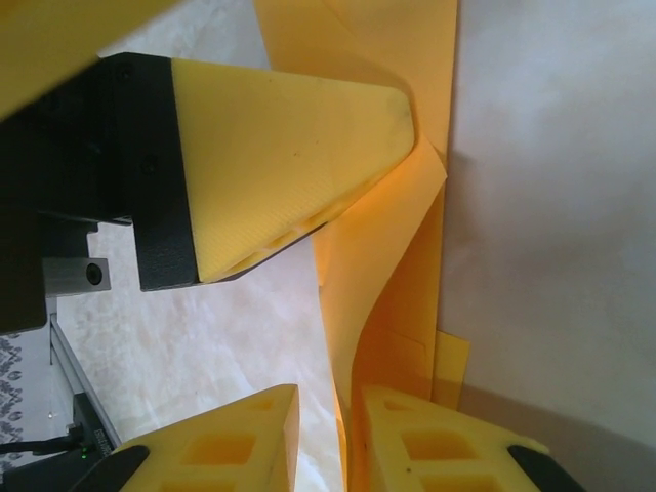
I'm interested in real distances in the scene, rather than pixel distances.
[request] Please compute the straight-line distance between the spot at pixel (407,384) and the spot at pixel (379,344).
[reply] As the crow flies, the spot at pixel (407,384) to the spot at pixel (379,344) is 1.1 centimeters.
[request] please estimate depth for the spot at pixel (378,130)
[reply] The picture puts the spot at pixel (378,130) at a depth of 9.3 centimeters.
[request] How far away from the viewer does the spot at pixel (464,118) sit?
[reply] From where the picture was taken, the spot at pixel (464,118) is about 8.6 centimeters away.
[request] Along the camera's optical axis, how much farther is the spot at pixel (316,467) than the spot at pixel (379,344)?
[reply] The extra depth of the spot at pixel (316,467) over the spot at pixel (379,344) is 2.8 centimeters.
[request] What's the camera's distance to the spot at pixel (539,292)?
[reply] The spot at pixel (539,292) lies at roughly 7.6 centimeters from the camera.
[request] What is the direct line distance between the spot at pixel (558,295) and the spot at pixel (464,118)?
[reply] The distance separating the spot at pixel (558,295) and the spot at pixel (464,118) is roughly 4.1 centimeters.
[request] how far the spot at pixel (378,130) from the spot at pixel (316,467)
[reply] The straight-line distance between the spot at pixel (378,130) and the spot at pixel (316,467) is 10.3 centimeters.
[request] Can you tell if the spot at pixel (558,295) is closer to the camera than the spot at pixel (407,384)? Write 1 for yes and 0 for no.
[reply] 1
